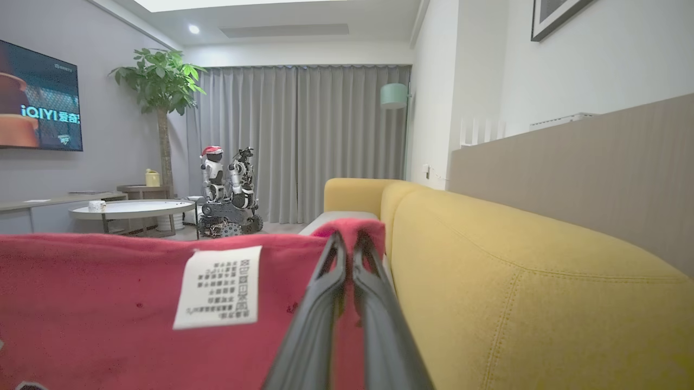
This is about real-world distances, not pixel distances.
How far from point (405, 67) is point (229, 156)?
2584mm

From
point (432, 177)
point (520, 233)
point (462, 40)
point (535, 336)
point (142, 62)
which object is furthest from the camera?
point (142, 62)

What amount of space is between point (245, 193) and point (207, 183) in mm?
865

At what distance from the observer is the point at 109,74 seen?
2465 millimetres

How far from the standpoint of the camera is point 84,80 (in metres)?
2.23

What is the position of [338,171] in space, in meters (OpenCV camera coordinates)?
(-0.116, -0.596, 3.553)

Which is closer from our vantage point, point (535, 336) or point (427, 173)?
point (535, 336)

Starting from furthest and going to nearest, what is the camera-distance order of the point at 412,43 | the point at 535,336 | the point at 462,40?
the point at 412,43, the point at 462,40, the point at 535,336

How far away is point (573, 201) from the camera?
22.69 inches

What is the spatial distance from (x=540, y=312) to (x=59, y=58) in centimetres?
337.0

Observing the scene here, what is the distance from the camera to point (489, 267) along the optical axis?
368 millimetres

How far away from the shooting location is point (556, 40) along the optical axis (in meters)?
1.02

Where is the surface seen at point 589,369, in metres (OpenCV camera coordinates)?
(0.279, 0.176, 0.294)

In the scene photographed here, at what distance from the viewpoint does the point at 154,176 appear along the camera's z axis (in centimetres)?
266.6

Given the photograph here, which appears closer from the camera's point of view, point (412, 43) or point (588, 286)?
point (588, 286)

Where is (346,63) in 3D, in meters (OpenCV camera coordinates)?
(-0.014, -1.923, 3.318)

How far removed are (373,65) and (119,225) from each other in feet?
10.57

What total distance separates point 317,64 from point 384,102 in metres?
1.12

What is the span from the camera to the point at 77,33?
2132 mm

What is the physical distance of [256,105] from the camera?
11.538 feet

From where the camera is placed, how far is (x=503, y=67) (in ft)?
4.80

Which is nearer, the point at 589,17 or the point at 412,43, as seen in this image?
the point at 589,17

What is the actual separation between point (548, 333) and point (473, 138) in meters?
1.38
